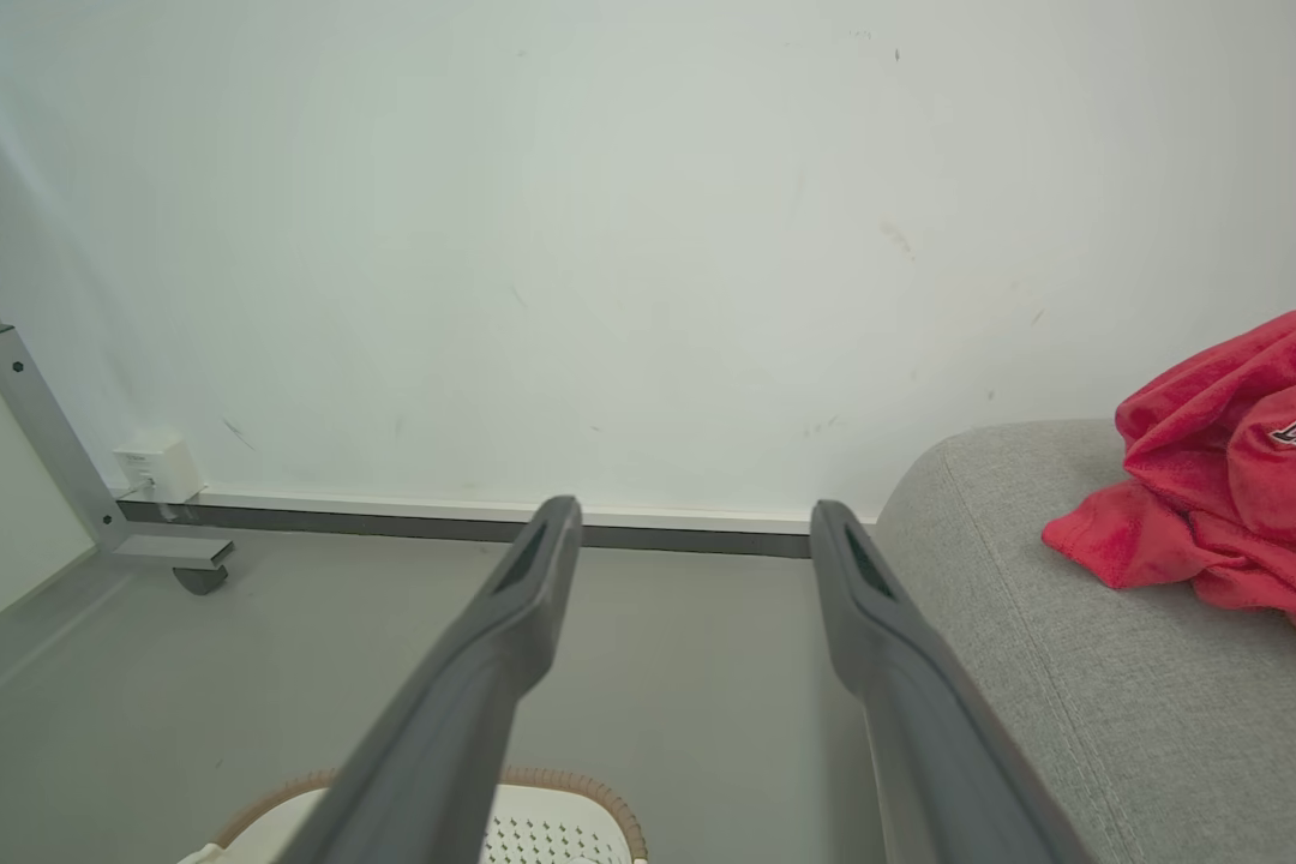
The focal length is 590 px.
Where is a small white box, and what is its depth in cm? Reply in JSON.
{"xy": [153, 457], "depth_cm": 82.3}
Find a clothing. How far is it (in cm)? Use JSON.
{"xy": [1294, 499], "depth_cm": 22.7}
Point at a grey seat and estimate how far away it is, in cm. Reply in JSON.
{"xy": [1224, 748], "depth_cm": 21.3}
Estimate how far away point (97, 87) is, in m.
0.61
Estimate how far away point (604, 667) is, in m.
0.68
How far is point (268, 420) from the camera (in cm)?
81.8
